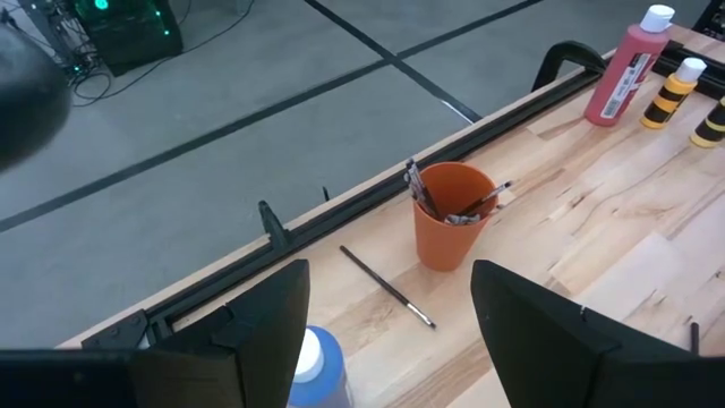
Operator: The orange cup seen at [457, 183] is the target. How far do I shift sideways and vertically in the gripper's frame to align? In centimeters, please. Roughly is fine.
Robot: Go 9 centimeters to the right and 5 centimeters down.
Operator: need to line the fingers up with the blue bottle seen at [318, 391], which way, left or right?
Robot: Pretty sure it's left.
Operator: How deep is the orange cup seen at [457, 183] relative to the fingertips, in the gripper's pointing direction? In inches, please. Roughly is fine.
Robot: 11 inches in the pointing direction.
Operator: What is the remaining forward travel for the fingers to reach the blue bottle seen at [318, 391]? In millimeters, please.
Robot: Approx. 74 millimeters.
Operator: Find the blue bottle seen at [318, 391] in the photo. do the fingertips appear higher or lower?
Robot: The fingertips are higher in the photo.
